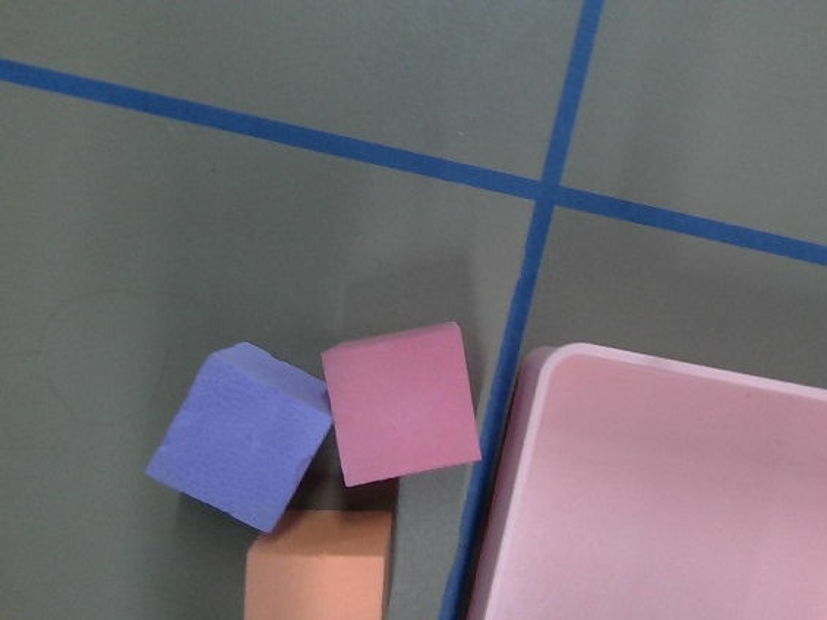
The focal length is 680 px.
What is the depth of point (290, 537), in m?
0.319
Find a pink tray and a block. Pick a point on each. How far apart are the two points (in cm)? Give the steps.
Pink tray: at (710, 534), depth ≈ 36.5 cm
Block: at (245, 435), depth ≈ 28.9 cm
Difference in the image plane ≈ 23.5 cm
Depth difference = 36.5 - 28.9 = 7.6 cm
Total distance = √(difference in the image plane² + depth difference²) = √(23.5² + 7.6²) = 24.7 cm
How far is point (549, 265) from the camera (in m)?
0.347
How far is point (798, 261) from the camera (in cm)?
35.4
